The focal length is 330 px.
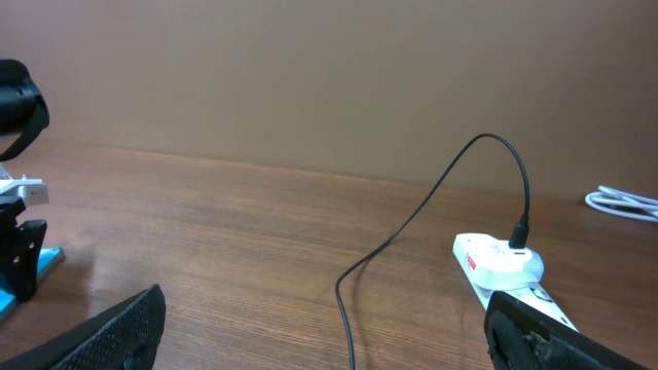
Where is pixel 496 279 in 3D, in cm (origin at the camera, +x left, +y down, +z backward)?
(-16.5, 9.2, -32.2)

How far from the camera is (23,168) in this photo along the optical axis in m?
0.620

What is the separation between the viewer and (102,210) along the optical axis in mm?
493

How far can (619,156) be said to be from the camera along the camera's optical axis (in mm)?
515

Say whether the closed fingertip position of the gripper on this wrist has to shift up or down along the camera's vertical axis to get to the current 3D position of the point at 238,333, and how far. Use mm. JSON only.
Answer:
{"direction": "down", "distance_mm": 104}

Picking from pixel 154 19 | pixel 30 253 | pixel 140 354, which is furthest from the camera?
pixel 154 19

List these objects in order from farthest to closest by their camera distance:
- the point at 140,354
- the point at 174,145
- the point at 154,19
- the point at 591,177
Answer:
the point at 174,145 → the point at 154,19 → the point at 591,177 → the point at 140,354

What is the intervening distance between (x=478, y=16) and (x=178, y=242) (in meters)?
0.523

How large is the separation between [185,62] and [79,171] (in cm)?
28.3

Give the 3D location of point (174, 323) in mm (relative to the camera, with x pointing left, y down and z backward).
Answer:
(144, 132, -315)

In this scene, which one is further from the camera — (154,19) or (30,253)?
(154,19)

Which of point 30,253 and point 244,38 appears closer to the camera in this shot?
point 30,253

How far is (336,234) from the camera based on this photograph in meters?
0.459

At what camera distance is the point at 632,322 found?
13.24 inches

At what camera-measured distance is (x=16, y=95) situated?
11.55 inches

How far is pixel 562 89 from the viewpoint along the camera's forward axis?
494 mm

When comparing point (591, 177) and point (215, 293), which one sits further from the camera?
point (591, 177)

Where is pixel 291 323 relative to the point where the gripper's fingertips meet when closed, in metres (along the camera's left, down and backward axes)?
(0.033, 0.099, -0.225)

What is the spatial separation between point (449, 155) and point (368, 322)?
14.07 inches

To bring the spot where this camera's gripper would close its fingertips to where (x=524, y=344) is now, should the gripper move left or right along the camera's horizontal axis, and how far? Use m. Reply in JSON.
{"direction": "right", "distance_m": 0.046}

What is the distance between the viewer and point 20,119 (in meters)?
0.298

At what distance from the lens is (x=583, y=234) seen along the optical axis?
478 mm

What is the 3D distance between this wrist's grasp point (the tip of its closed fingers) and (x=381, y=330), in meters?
0.251

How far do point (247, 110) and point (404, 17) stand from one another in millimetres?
315

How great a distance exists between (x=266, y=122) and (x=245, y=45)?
0.453 ft

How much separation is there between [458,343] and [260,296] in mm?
198

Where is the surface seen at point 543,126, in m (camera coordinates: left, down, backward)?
(-0.343, -0.090, -0.522)
